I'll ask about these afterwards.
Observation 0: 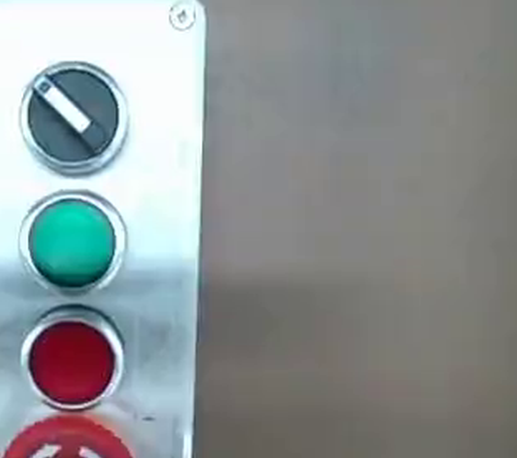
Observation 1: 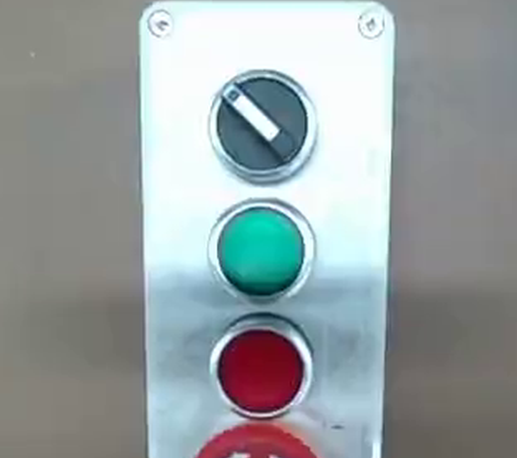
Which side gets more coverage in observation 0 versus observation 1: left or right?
right
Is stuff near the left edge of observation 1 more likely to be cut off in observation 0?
yes
